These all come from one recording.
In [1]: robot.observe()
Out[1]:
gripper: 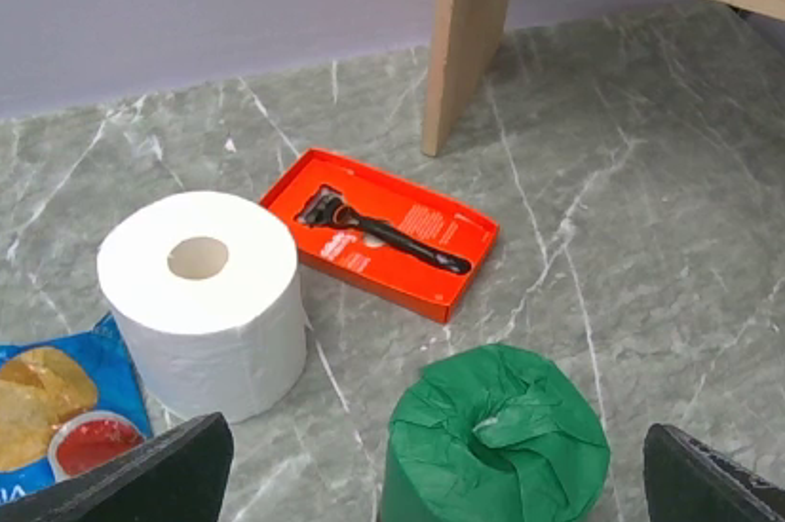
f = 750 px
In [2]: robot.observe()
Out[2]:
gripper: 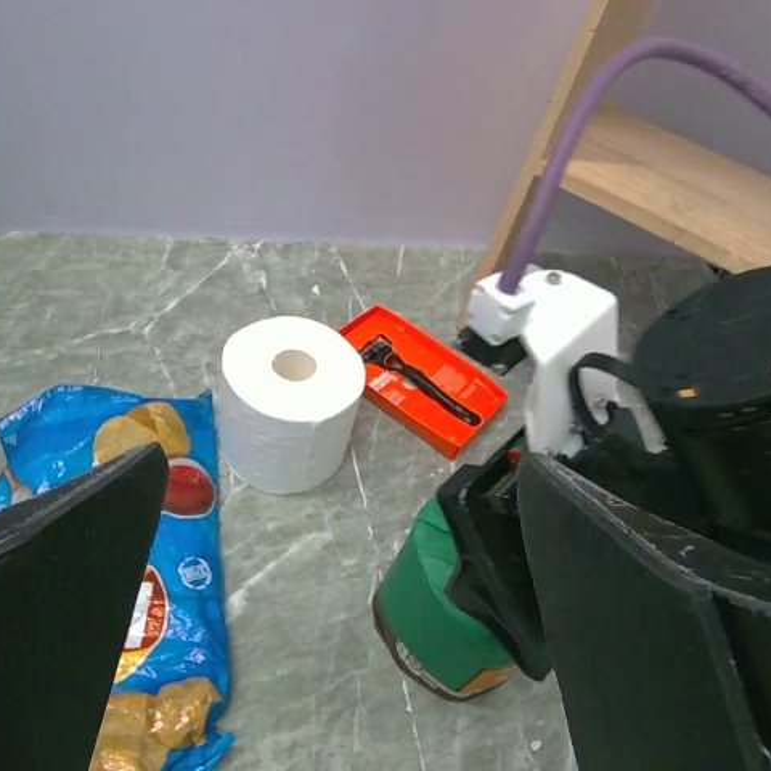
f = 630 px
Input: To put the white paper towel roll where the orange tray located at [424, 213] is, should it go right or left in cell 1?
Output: right
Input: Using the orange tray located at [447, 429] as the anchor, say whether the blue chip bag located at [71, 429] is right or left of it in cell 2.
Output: left
